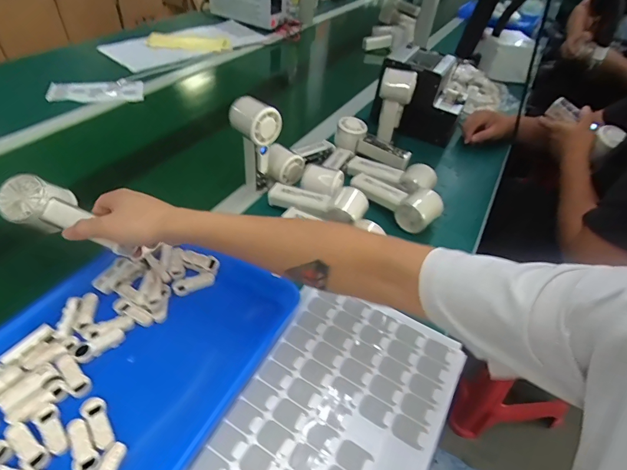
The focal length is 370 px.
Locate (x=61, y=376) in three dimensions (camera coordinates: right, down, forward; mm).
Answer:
(-258, 144, 382)

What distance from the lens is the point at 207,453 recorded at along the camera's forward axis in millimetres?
348

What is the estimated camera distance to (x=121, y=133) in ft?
2.881

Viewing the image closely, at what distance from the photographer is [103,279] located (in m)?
0.464

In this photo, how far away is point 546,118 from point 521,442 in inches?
32.34

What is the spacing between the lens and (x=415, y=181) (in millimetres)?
619

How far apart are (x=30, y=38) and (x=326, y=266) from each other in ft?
8.833

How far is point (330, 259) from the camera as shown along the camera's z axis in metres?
0.361

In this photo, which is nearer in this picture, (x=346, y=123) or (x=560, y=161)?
(x=346, y=123)

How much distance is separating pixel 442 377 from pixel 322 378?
0.138 meters

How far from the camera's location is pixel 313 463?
0.348m

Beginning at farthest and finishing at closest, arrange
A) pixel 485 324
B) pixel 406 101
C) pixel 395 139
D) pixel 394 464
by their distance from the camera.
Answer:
pixel 395 139, pixel 406 101, pixel 394 464, pixel 485 324

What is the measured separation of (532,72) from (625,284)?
1.254 metres

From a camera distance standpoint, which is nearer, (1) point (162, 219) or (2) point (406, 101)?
(1) point (162, 219)

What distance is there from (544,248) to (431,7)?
96.4 cm

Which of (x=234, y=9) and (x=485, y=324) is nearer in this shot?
(x=485, y=324)

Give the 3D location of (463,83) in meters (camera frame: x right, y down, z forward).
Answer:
(0.445, -0.450, 1.107)

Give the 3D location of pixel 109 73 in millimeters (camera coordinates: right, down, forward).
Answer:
(-519, -410, 949)

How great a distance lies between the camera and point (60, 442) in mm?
339

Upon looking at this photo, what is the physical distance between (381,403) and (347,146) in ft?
1.664

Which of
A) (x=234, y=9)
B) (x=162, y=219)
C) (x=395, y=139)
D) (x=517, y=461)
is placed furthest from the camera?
(x=234, y=9)

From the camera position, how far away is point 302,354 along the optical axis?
1.405 ft

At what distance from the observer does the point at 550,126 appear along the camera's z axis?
2.596ft
